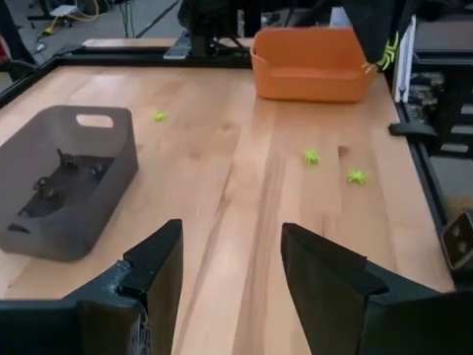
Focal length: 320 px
[request] Which side edge, left or right, would the green spider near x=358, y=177 leave the frame through if it took the shortest horizontal path out?
[reply] right
[request] When laying out callouts, which side of the green spider, right or left, is nearer the gripper?
[reply] left
